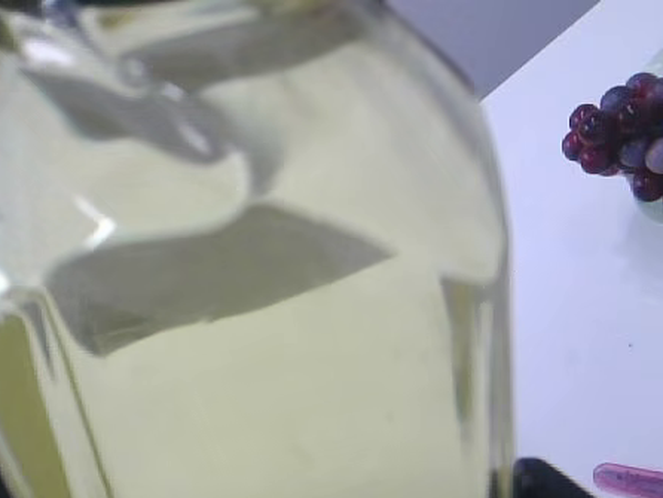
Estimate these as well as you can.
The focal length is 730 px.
Prompt: tool tip to the grapes seen at (x=662, y=144), distance please
1) 34.1 cm
2) 135.2 cm
3) 67.9 cm
Response: 1

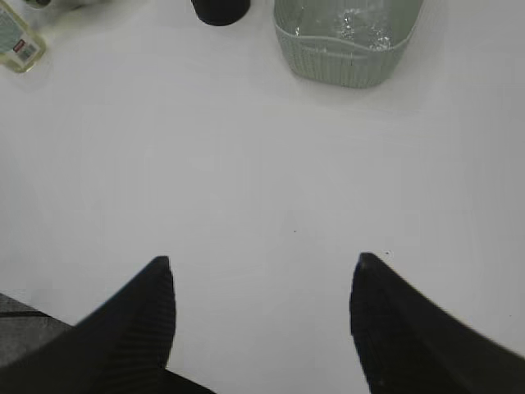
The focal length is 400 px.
Prompt: tool tip to the basket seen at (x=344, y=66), distance please
1) 21.4 cm
2) 36.2 cm
Response: 2

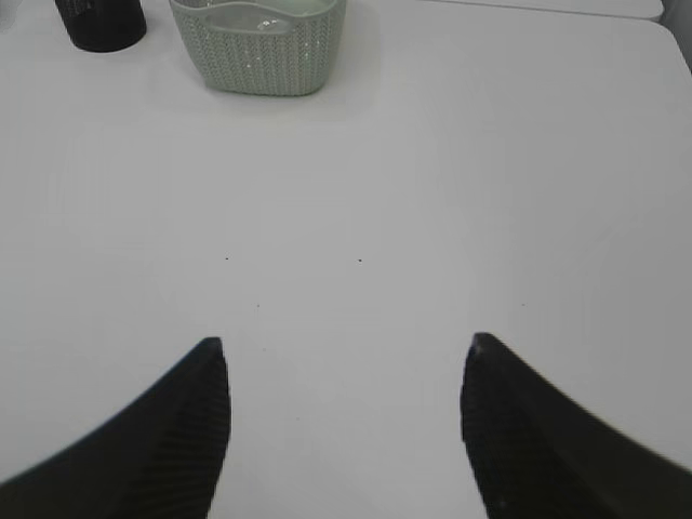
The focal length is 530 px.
Prompt: tool tip to the basket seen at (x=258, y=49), distance please
1) 27.9 cm
2) 39.9 cm
Response: 2

